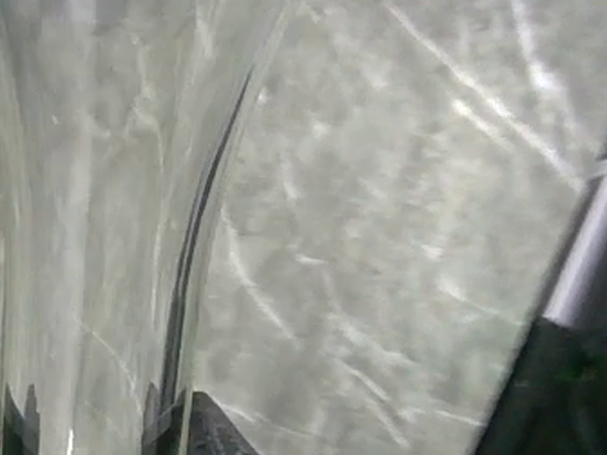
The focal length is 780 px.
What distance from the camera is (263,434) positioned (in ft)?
0.95

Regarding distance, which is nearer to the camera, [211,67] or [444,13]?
[211,67]

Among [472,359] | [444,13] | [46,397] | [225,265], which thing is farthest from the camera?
[444,13]

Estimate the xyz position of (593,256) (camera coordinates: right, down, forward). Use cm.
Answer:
(11.6, 1.4, 35.7)

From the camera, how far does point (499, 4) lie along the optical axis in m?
0.39

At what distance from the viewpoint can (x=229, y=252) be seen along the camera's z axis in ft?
1.02

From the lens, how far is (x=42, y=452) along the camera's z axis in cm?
11.3

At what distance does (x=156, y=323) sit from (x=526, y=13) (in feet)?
1.04

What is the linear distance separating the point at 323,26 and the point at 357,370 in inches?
5.91

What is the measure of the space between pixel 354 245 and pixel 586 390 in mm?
103

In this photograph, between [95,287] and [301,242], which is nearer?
[95,287]

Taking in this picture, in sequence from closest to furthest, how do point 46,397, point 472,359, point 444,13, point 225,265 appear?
point 46,397, point 225,265, point 472,359, point 444,13

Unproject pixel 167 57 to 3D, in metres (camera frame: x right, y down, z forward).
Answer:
(-0.021, -0.026, 0.121)

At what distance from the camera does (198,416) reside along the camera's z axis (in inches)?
4.84

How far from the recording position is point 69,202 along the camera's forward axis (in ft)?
0.38

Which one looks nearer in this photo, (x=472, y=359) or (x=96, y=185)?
(x=96, y=185)

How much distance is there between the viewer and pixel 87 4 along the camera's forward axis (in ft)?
0.38

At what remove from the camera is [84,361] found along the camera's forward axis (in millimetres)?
115

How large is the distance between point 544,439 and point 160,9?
0.26m

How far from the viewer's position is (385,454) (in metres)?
0.30

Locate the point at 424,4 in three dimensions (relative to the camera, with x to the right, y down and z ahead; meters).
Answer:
(0.050, -0.097, 0.379)

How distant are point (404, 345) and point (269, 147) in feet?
0.32

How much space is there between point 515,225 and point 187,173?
25.3cm
